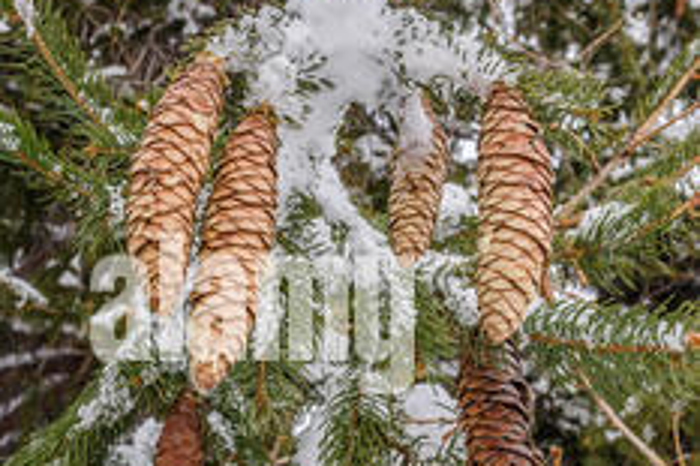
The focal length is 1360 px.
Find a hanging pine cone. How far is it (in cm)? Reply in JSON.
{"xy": [232, 251], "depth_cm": 60.5}
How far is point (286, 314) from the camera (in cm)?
71.5
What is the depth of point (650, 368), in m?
0.680
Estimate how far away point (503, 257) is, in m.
0.608
